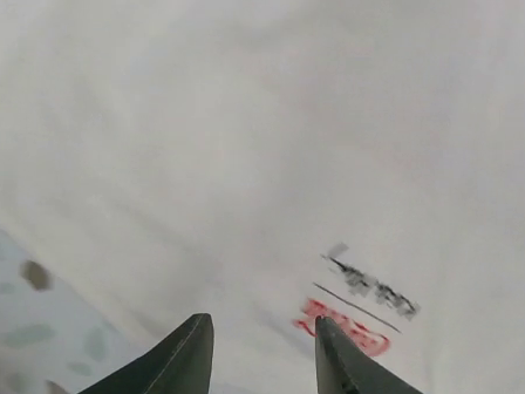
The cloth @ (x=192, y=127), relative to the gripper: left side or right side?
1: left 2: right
1
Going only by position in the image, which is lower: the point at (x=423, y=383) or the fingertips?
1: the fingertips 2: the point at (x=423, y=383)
2
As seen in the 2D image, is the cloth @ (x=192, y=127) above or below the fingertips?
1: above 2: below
1
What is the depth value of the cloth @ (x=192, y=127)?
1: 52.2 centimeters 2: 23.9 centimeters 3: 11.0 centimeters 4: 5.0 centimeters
2
